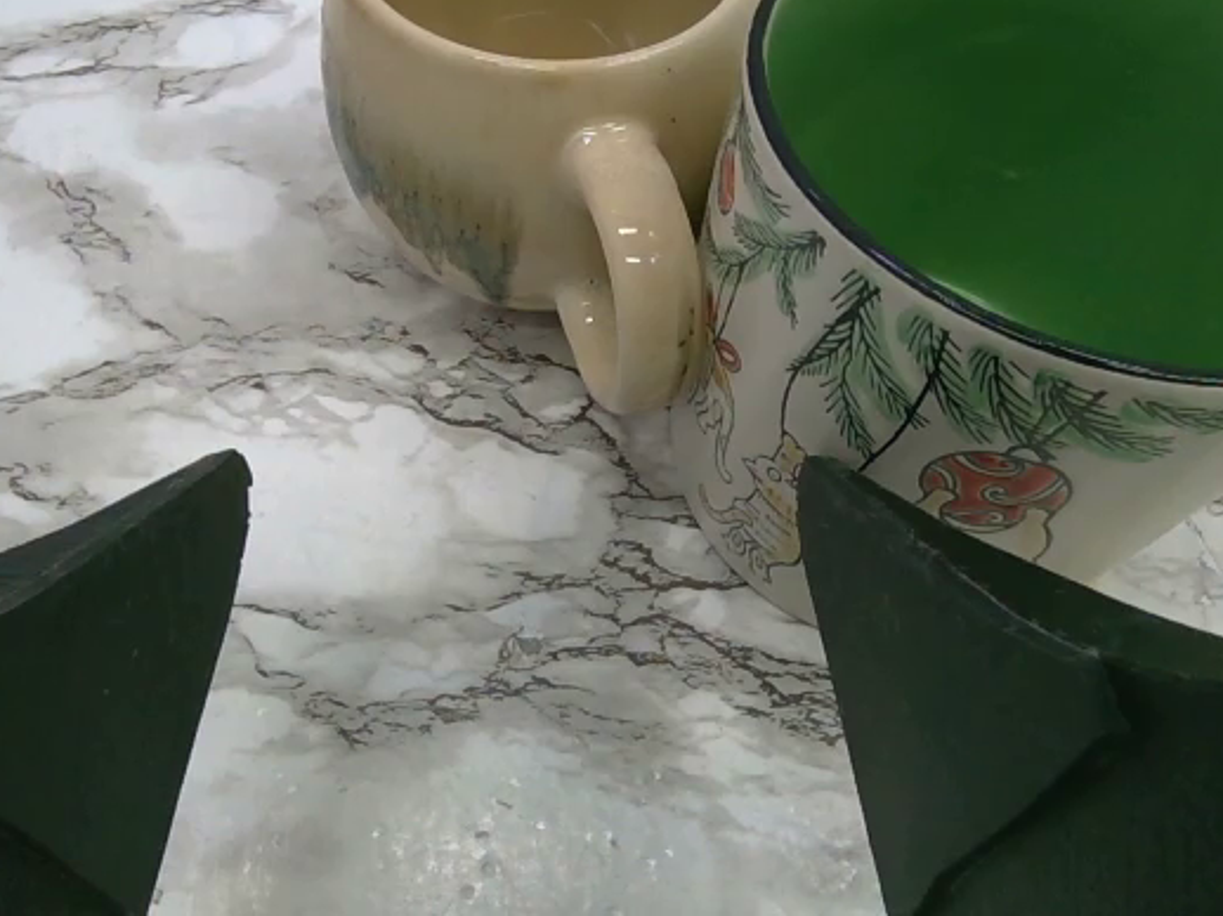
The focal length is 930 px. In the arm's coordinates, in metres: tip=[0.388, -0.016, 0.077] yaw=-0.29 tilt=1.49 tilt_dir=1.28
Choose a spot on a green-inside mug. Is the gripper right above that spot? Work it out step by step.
Green-inside mug: pixel (1028, 232)
Where the gripper would land: (526, 616)
Error right in the image ≈ 0.108 m
Error up in the image ≈ 0.068 m
Image right, in the arm's axes = (cos(yaw), sin(yaw)) = (cos(-0.29), sin(-0.29)) = (0.958, -0.286)
Image up, in the arm's axes = (-sin(yaw), cos(yaw)) = (0.286, 0.958)
Move = error right × image right + error up × image up = 0.108 × (0.958, -0.286) + 0.068 × (0.286, 0.958) = (0.123, 0.034) m
Target = tip + move = (0.388, -0.016) + (0.123, 0.034) = (0.511, 0.018) m
Length of the move = √(0.123² + 0.034²) = 0.128 m
Lined up (within 0.02 m)? 0.128 ≥ 0.02, so no
